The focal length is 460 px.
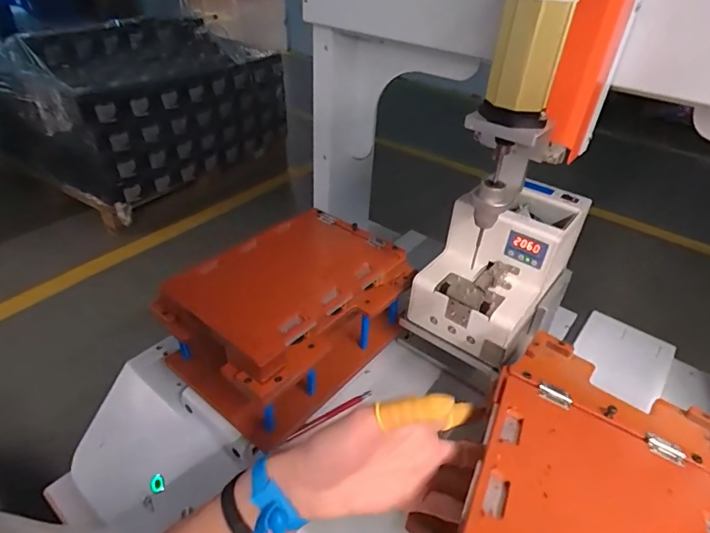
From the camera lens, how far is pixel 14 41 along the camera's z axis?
1.990 metres

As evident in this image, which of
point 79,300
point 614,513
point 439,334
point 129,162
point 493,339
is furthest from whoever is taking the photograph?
point 129,162

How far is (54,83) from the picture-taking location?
1.766 m

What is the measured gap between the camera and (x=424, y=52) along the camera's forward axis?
1.950 ft

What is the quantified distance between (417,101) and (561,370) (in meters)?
0.438

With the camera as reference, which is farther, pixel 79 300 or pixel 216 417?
pixel 79 300

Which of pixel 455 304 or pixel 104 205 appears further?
pixel 104 205

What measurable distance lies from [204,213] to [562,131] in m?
1.978

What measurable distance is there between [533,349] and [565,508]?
236 millimetres

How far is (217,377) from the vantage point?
53.7cm

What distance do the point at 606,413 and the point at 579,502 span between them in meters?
0.099

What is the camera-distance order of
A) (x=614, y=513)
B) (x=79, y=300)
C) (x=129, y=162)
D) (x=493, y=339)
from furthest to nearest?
(x=129, y=162)
(x=79, y=300)
(x=493, y=339)
(x=614, y=513)

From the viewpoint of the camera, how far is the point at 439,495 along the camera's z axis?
331mm

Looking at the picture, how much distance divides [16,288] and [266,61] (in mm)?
1509

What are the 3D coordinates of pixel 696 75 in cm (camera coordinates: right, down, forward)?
(29.4, -16.5, 39.3)

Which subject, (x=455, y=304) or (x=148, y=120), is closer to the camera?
(x=455, y=304)

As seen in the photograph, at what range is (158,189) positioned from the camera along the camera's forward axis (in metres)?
2.113

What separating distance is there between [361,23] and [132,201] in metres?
1.637

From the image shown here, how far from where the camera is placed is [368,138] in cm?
75.4

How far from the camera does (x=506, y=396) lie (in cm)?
35.3

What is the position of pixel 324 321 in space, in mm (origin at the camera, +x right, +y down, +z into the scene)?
(-33, 60, 496)

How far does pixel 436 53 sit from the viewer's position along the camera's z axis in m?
0.584

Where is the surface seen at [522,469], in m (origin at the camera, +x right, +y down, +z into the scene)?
(0.110, 0.133, 0.299)
